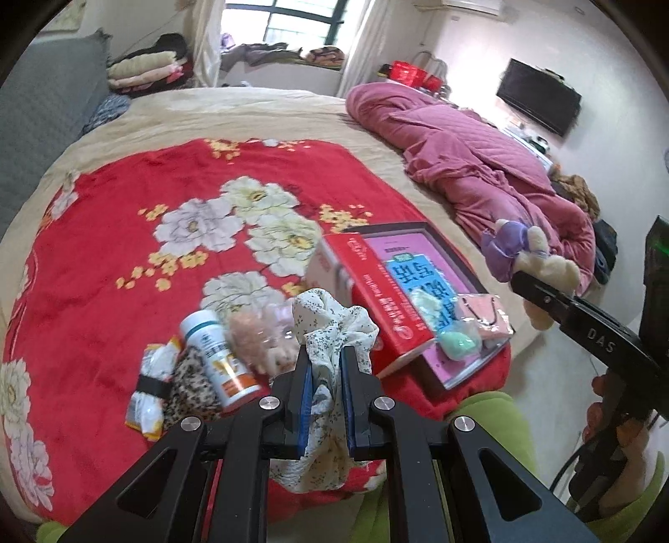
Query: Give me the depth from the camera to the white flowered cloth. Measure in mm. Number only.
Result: 123
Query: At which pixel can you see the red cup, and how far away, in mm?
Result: Not in frame.
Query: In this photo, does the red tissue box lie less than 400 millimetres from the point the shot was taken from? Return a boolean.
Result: True
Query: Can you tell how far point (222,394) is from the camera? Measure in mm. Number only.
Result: 219
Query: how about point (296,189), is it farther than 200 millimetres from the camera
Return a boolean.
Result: True
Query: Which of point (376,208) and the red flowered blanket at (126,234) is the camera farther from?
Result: point (376,208)
